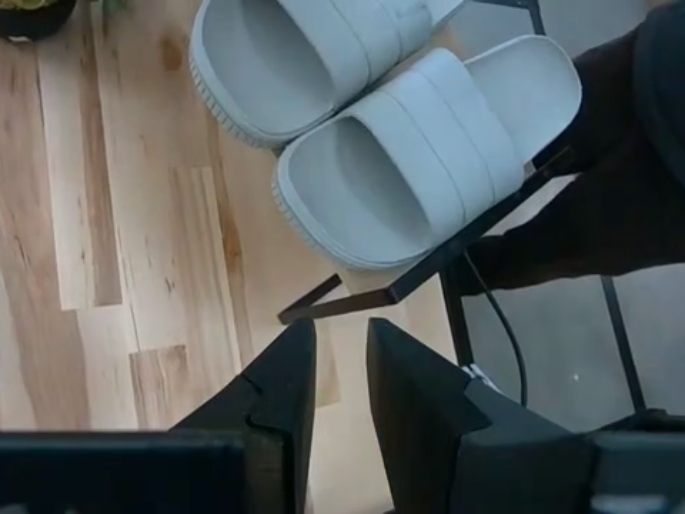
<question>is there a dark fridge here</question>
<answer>nope</answer>
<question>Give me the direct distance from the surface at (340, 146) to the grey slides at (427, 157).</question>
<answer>about 4.8 centimeters</answer>
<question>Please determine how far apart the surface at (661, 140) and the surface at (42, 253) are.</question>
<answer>about 82.6 centimeters</answer>
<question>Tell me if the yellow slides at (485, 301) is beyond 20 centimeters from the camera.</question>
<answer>No yellow slides in view, so I can't say.</answer>
